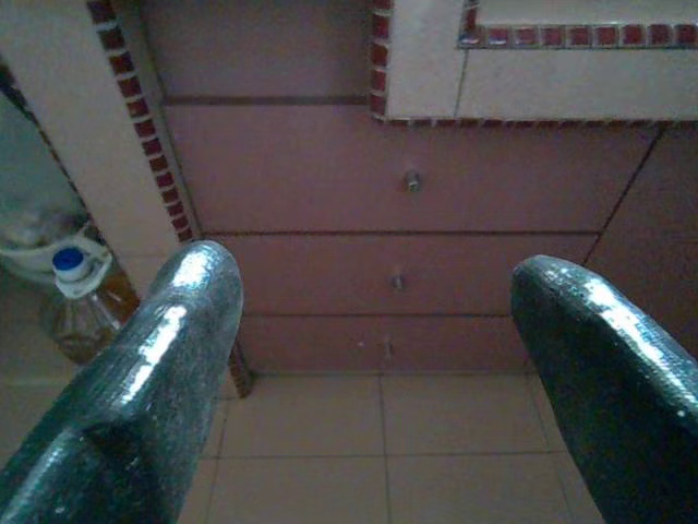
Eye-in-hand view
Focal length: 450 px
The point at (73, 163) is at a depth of 42.2 centimeters.
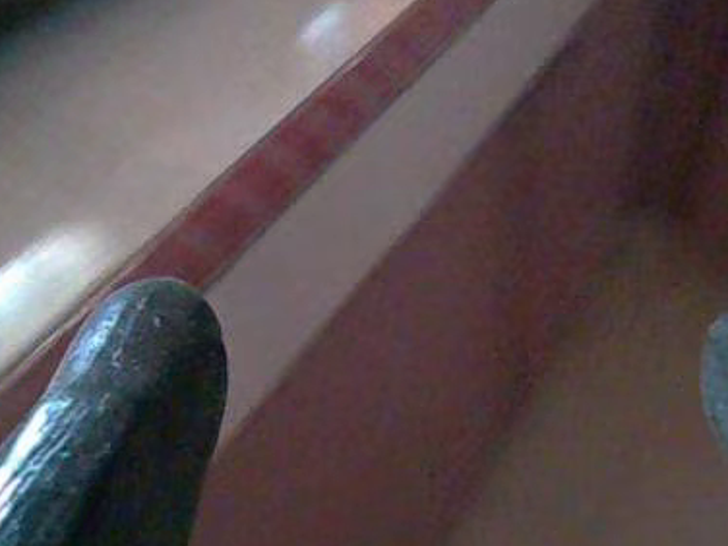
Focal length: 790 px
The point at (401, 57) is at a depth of 27.2 centimeters.
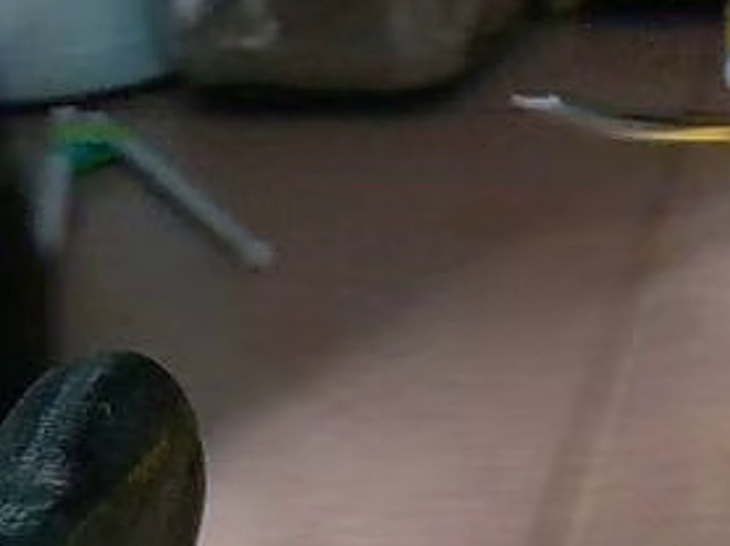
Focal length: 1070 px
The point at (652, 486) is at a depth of 17.9 centimeters.
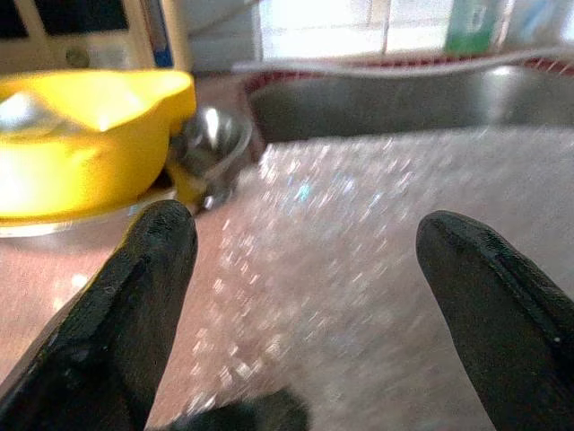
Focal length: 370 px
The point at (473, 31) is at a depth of 49.9 centimeters.
